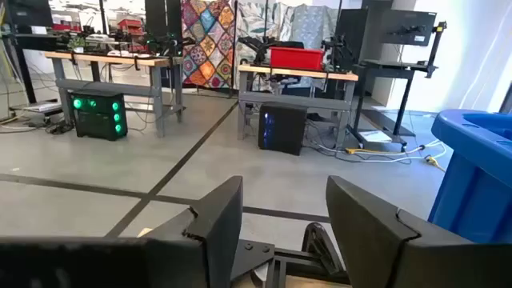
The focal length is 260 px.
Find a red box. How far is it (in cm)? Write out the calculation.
Location: (294, 58)
Edges: (271, 56), (322, 60)
Size in the image = √((322 − 271)² + (60 − 56)²) = 51 px
Actual size ≈ 52.0 cm
Distance = focal length × actual size ÷ size in the image = 260 × 52.0 ÷ 51 = 265.1 cm
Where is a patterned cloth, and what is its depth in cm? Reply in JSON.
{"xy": [206, 16], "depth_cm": 467.2}
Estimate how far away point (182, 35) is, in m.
4.912
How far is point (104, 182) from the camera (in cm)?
194.6
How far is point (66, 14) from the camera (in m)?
3.024
